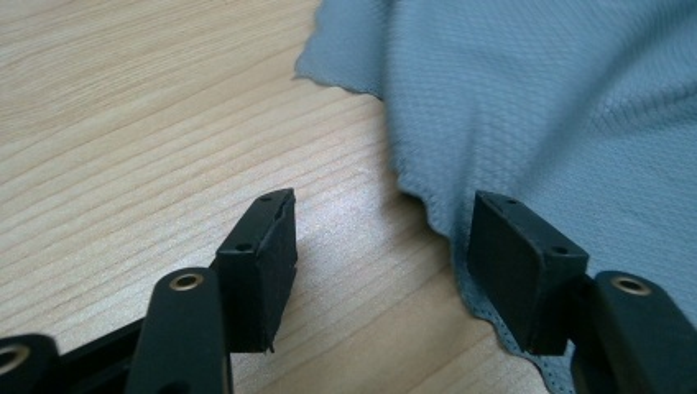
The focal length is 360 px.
need distance the spot at pixel (658, 100) to the cloth at pixel (558, 105)
Write numbers in words. -> four centimetres
need distance the spot at pixel (51, 133) to the spot at pixel (237, 286)
Write numbers in words. -> twelve centimetres
need distance the spot at pixel (41, 122) to the spot at pixel (436, 375)
Write numbers in words. -> seventeen centimetres
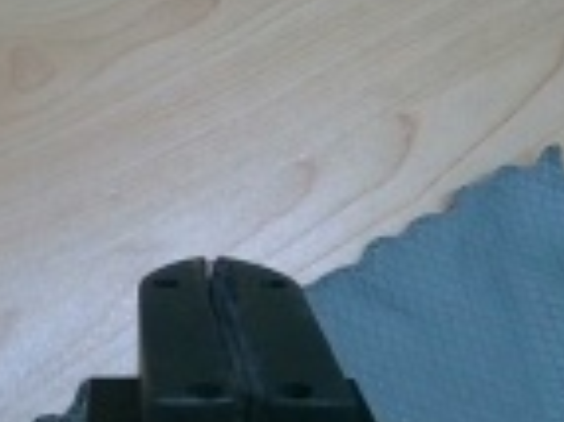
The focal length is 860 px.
need distance the spot at pixel (128, 72) to the spot at pixel (1, 278)
Write numbers in words. -> seven centimetres
need distance the spot at pixel (120, 124) to the spot at pixel (214, 17)
Write numbers in words. -> five centimetres
need distance the spot at pixel (199, 345) to the spot at pixel (222, 80)
Write numbers in words. -> fourteen centimetres
